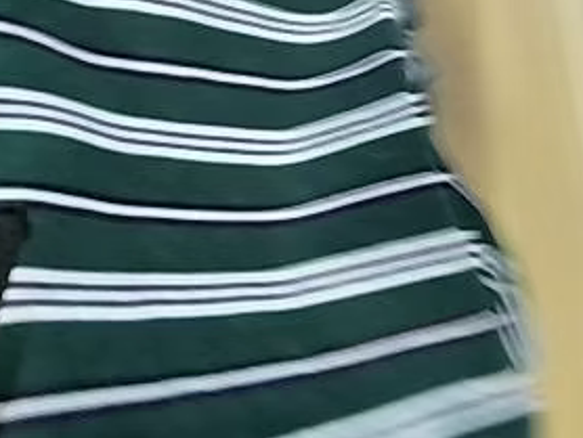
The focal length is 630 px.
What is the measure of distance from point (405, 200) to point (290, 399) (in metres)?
0.079

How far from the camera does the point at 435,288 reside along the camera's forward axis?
7.89 inches

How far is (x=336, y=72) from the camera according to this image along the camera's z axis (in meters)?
0.210

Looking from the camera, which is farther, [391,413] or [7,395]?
[391,413]

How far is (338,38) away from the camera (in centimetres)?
21.6

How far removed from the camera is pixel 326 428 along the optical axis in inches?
6.33

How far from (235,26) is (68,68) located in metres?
0.058

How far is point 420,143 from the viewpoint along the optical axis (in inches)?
8.69

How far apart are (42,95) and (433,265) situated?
0.413 ft

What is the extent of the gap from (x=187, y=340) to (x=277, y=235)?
0.040 meters

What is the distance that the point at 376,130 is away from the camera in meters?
0.210

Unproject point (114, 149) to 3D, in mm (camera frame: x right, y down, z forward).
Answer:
(-43, -17, 153)

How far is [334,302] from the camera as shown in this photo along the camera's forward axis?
17.7cm

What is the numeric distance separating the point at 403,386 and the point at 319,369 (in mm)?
28

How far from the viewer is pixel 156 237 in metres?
0.152

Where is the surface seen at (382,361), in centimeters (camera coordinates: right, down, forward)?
(2.5, 3.9, 17.9)

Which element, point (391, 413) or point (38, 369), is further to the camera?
point (391, 413)

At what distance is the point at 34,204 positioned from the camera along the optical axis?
13.6cm

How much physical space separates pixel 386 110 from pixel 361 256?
2.25 inches

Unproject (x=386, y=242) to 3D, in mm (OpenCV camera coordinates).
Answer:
(29, 7, 196)
